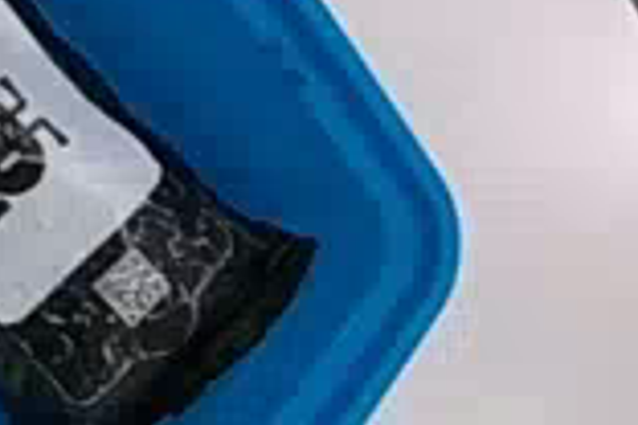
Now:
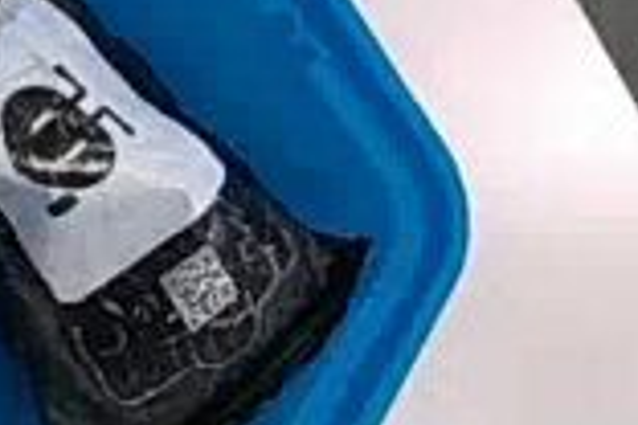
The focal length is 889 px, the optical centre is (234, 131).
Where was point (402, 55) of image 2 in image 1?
[436, 63]
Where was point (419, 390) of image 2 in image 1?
[435, 396]
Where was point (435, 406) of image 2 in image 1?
[452, 413]
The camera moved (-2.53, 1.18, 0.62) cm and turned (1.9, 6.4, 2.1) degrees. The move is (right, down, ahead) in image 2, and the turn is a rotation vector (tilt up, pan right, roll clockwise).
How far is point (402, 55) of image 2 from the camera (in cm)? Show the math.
Same point in image 1: (436, 63)
Lens distortion: small
Without the rotation = (436, 63) rotated by (-1.9, -6.4, -2.1) degrees = (331, 88)
Disparity in x = 331 − 402 = -71 px
Pixels from centre = 331 − 234 = 97 px
Depth = (focal length × move right − pixels from centre × move ahead) / disparity = (889 × (-2.53) − 97 × 0.62) / (-71) = (-2249.17 − 60.14) / (-71) = -2309.31 / (-71) = 32.5 cm
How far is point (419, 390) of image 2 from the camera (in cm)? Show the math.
Same point in image 1: (435, 396)
Lens distortion: small
Without the rotation = (435, 396) rotated by (-1.9, -6.4, -2.1) degrees = (344, 417)
Disparity in x = 344 − 419 = -75 px
Pixels from centre = 344 − 234 = 110 px
Depth = (focal length × move right − pixels from centre × move ahead) / disparity = (889 × (-2.53) − 110 × 0.62) / (-75) = (-2249.17 − 68.2) / (-75) = -2317.37 / (-75) = 30.9 cm
